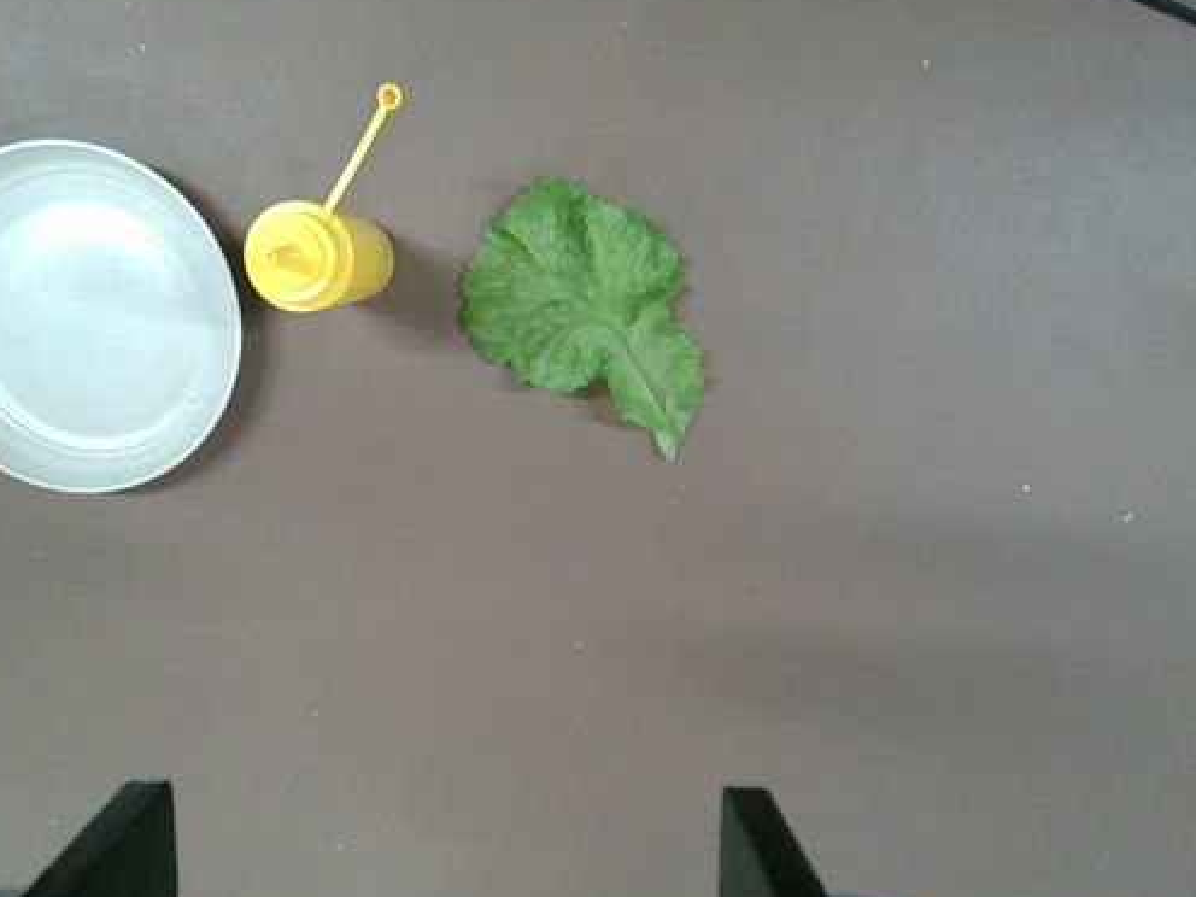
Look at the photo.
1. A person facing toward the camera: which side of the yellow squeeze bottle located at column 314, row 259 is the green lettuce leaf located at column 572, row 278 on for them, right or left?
left
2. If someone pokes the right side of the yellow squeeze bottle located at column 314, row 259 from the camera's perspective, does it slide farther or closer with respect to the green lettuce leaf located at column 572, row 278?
farther
